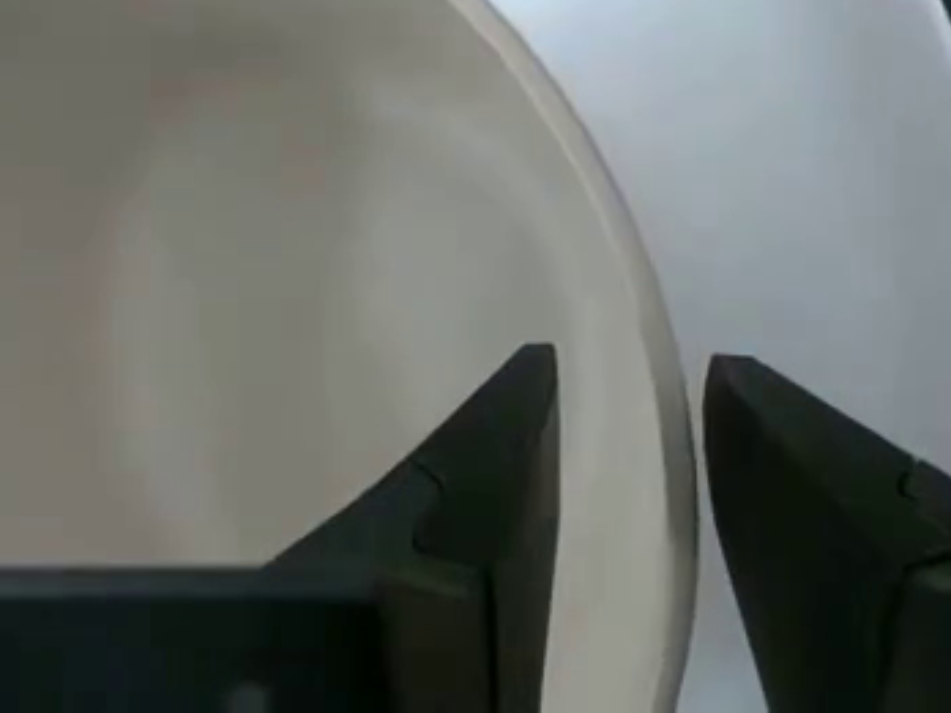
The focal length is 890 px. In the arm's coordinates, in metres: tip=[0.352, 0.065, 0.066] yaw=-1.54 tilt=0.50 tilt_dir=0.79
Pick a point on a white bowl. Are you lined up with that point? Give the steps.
White bowl: at (181, 195)
Where the gripper would land: (719, 335)
Offset right in the image ≈ -0.105 m
Offset up in the image ≈ 0.027 m
Image right, in the arm's axes = (cos(yaw), sin(yaw)) = (cos(-1.54), sin(-1.54)) = (0.031, -1.000)
Image up, in the arm's axes = (-sin(yaw), cos(yaw)) = (1.000, 0.031)
Move = offset right × image right + offset up × image up = -0.105 × (0.031, -1.000) + 0.027 × (1.000, 0.031) = (0.024, 0.106) m
Goal = tip + move = (0.352, 0.065) + (0.024, 0.106) = (0.376, 0.171) m
Distance to move = √(0.024² + 0.106²) = 0.109 m
Lined up (within 0.02 m)? 0.109 ≥ 0.02, so no
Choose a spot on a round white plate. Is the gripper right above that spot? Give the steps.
Round white plate: at (791, 135)
Where the gripper would land: (719, 335)
Offset right in the image ≈ 0.014 m
Offset up in the image ≈ 0.036 m
Image right, in the arm's axes = (cos(yaw), sin(yaw)) = (cos(-1.54), sin(-1.54)) = (0.031, -1.000)
Image up, in the arm's axes = (-sin(yaw), cos(yaw)) = (1.000, 0.031)
Move = offset right × image right + offset up × image up = 0.014 × (0.031, -1.000) + 0.036 × (1.000, 0.031) = (0.036, -0.013) m
Goal = tip + move = (0.352, 0.065) + (0.036, -0.013) = (0.388, 0.052) m
Distance to move = √(0.036² + (-0.013)²) = 0.038 m
Lined up (within 0.02 m)? 0.038 ≥ 0.02, so no
